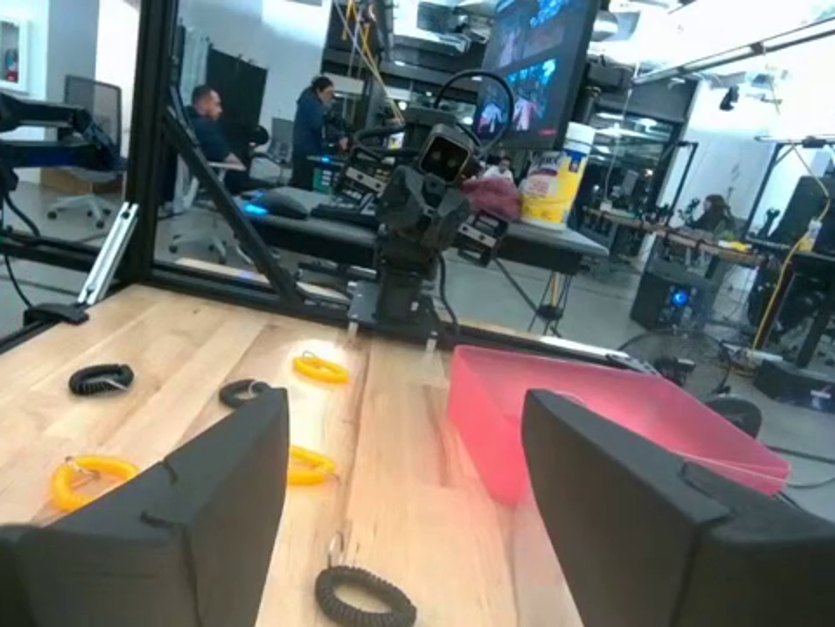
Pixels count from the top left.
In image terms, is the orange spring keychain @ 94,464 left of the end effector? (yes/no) Yes
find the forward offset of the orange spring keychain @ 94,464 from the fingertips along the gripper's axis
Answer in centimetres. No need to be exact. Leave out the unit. 22
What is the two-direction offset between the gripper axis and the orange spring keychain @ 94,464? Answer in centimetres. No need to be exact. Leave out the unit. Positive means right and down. [-19, 17]
